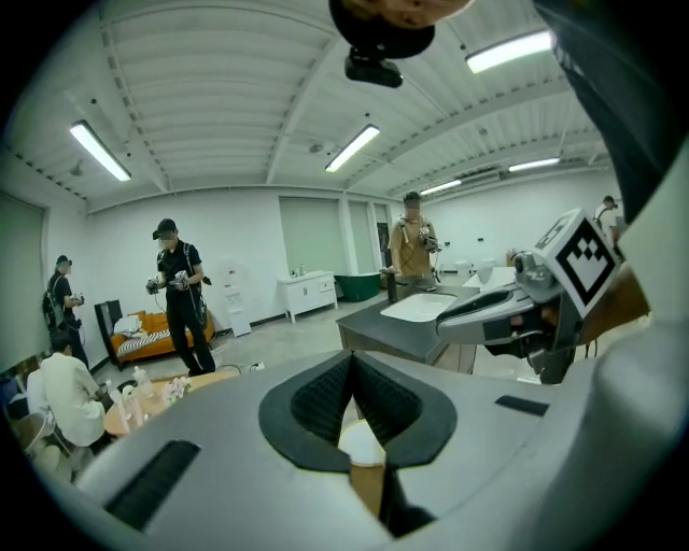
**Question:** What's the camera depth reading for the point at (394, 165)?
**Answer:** 2.91 m

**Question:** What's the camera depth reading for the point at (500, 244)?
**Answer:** 3.69 m

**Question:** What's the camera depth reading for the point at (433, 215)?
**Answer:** 5.08 m

